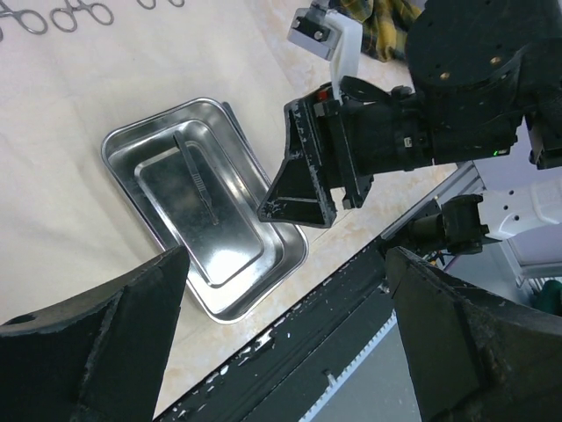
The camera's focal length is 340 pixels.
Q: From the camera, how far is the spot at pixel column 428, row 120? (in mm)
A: Close to 221 millimetres.
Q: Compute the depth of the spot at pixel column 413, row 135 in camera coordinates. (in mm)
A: I'd estimate 240 millimetres.
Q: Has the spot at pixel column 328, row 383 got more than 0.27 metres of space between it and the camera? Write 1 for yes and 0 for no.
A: 1
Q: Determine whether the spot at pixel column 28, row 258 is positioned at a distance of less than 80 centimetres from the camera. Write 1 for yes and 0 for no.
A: 1
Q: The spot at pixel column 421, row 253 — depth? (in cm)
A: Depth: 60.3 centimetres.
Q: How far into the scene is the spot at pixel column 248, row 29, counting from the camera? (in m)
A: The camera is 0.530 metres from the spot at pixel column 248, row 29.
